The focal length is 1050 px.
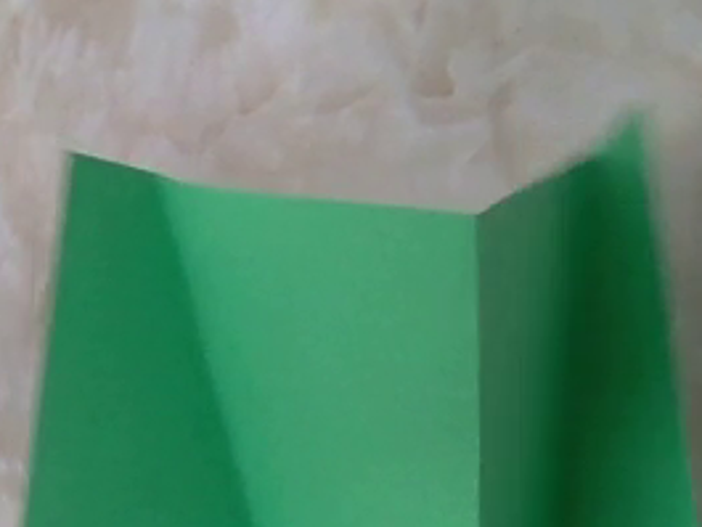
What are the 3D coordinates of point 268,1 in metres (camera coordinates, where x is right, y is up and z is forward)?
(-0.023, 0.072, 0.303)

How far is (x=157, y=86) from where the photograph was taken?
1.142 feet

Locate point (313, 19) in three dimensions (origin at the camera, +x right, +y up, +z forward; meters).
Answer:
(-0.010, 0.064, 0.286)

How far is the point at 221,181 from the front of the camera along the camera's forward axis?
1.034 ft

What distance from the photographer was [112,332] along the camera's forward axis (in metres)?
0.152

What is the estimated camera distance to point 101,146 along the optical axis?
14.86 inches

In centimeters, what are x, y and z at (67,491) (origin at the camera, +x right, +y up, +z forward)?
(-4.2, -3.4, 15.2)

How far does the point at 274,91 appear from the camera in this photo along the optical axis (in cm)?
29.8

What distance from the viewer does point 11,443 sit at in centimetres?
42.5

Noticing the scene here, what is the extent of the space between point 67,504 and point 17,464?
0.286 meters

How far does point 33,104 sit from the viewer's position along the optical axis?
1.390 feet

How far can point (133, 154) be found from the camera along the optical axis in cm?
35.8

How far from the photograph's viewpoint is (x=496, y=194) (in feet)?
0.758
